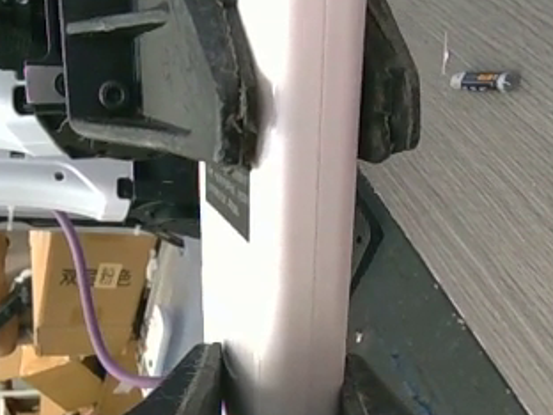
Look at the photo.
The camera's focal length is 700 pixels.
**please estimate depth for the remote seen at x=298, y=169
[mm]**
97

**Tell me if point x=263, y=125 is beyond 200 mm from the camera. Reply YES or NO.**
NO

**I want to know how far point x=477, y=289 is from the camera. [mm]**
357

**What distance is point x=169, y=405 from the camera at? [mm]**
102

